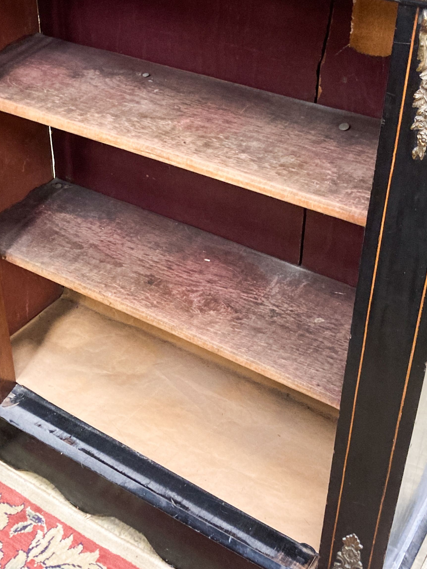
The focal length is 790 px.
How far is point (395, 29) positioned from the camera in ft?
2.84

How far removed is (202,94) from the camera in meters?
1.31

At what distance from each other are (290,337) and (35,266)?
51cm

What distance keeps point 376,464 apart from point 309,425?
52cm

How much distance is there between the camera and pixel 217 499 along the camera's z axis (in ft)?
4.82

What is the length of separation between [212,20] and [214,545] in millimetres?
913

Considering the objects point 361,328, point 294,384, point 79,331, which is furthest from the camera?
point 79,331

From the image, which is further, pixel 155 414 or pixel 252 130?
pixel 155 414

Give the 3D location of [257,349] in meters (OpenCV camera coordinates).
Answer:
(0.07, 0.10, 1.30)

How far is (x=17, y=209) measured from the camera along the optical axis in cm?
164

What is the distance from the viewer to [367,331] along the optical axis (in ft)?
3.42

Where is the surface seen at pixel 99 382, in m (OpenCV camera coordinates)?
(-0.25, 0.21, 1.73)

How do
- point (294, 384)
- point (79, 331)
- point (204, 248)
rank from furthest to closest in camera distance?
point (79, 331)
point (204, 248)
point (294, 384)

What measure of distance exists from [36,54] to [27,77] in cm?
11

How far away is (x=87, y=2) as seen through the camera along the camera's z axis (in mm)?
1449

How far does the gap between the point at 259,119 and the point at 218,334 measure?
36 cm

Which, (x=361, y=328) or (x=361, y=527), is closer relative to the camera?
(x=361, y=328)

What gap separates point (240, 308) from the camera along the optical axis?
1.39m

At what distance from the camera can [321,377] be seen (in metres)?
1.24

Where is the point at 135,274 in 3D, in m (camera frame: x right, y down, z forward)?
(-0.15, -0.02, 1.47)

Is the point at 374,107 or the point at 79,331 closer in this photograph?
the point at 374,107

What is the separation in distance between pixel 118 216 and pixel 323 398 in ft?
2.09

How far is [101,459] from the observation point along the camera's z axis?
153cm
